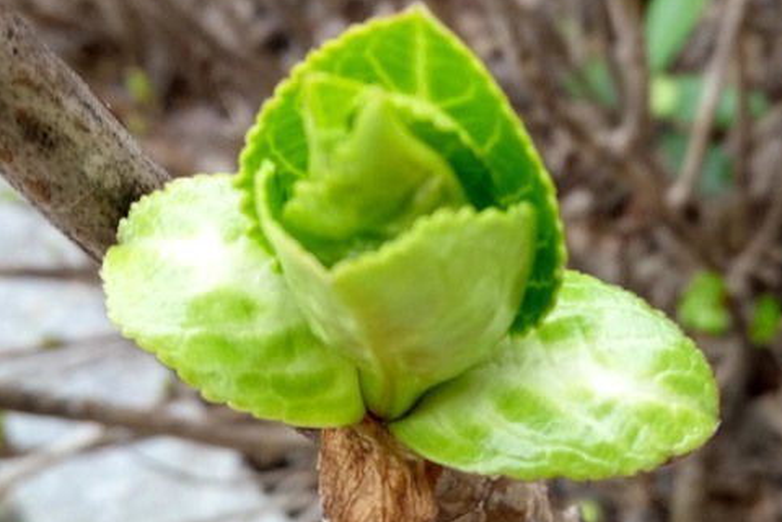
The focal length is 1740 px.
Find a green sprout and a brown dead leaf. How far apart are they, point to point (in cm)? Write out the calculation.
Green sprout: at (403, 278), depth ≈ 10.4 cm
Brown dead leaf: at (375, 488), depth ≈ 11.9 cm
Gap across the image ≈ 1.5 cm
Depth gap = 11.9 - 10.4 = 1.5 cm
Total distance = √(gap across the image² + depth gap²) = √(1.5² + 1.5²) = 2.1 cm
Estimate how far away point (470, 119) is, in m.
0.109
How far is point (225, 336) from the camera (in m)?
0.115
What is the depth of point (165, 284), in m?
0.114
